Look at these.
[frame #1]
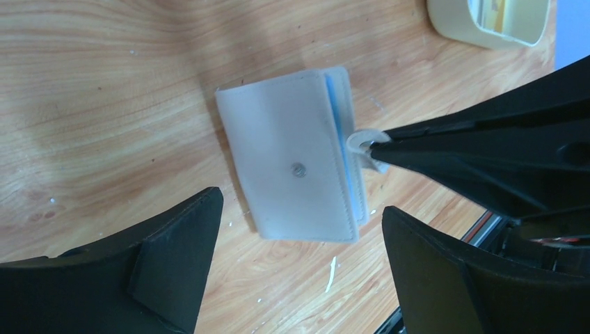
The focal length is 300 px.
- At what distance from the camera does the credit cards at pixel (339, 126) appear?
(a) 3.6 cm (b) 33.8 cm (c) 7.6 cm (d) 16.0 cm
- d
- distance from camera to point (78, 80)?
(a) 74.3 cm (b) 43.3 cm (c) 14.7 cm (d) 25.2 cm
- c
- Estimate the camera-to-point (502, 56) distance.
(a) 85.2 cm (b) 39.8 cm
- b
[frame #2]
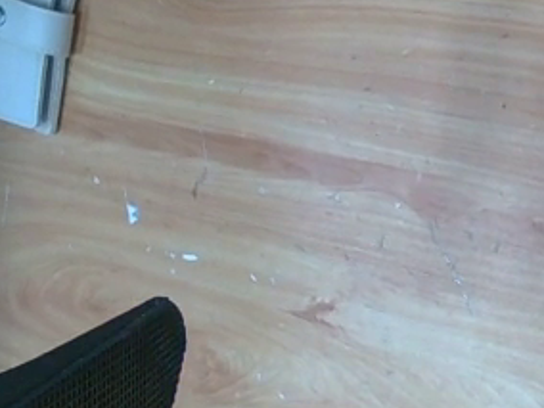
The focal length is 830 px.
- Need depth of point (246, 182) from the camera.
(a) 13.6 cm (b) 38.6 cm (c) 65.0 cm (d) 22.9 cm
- b
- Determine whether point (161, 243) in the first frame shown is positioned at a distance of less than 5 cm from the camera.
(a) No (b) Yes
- a
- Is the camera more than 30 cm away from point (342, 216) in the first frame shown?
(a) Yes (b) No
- b
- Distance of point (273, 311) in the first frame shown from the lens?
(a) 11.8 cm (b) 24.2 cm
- b
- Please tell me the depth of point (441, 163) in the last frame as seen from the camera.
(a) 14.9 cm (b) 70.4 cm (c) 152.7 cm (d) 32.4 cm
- d
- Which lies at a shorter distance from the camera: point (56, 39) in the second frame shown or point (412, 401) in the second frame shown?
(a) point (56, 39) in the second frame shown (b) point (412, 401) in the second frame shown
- b
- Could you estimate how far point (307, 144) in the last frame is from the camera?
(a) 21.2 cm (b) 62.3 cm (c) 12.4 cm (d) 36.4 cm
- d
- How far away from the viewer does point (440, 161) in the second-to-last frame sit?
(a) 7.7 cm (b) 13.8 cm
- b
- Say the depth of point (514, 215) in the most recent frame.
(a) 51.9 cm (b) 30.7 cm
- b
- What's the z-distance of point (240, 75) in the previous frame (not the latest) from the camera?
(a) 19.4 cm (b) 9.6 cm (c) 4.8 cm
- a
